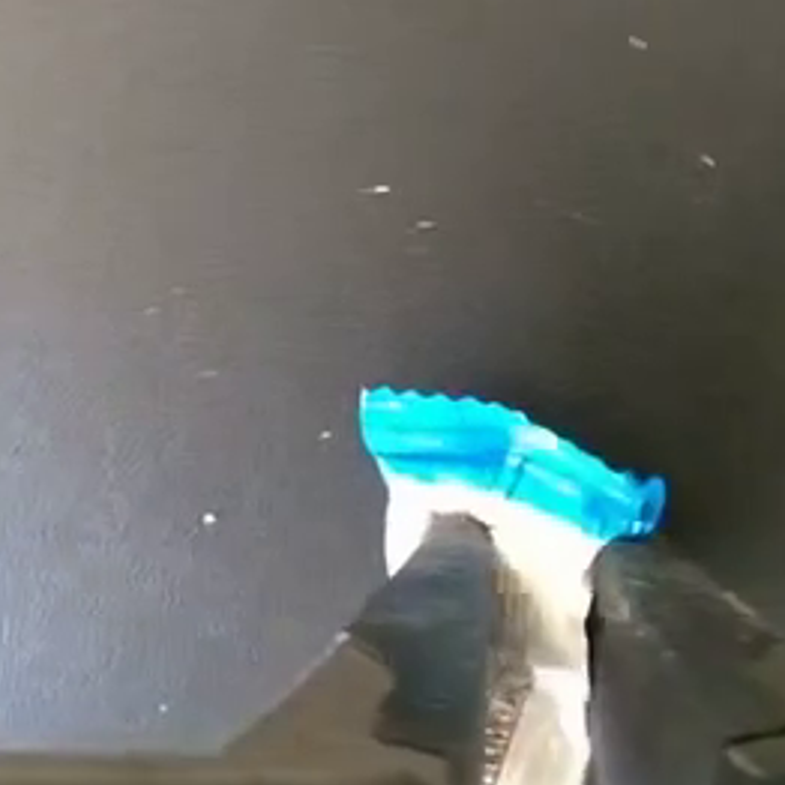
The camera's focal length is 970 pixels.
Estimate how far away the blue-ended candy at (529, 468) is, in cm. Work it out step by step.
Real span ≈ 3.1 cm
Edges: (360, 415), (663, 510)
Span in pixels = √((663 − 360)² + (510 − 415)²) = 318 px
Distance = focal length × real span / span in pixels = 970 × 3.1 / 318 = 9.5 cm
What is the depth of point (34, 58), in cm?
9.4
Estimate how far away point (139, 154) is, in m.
0.09
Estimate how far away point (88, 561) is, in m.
0.11
